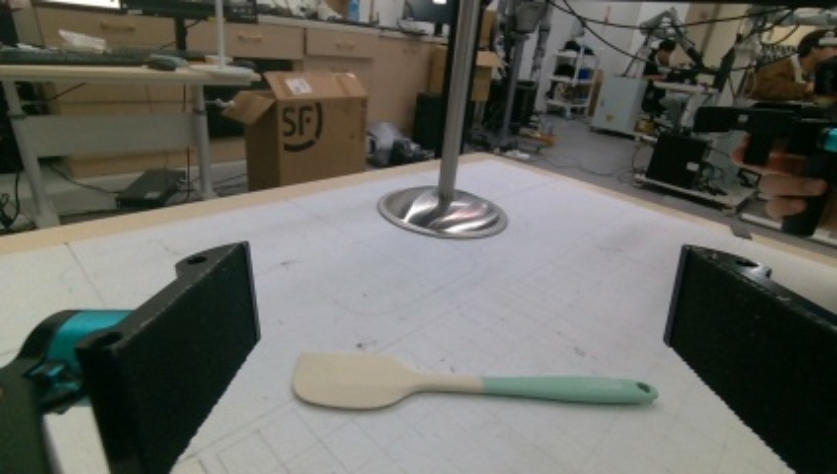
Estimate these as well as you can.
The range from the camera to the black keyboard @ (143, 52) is 60.4 inches.
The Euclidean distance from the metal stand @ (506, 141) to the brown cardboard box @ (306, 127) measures 89.7 inches.
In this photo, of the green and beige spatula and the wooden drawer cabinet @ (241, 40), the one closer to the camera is the green and beige spatula.
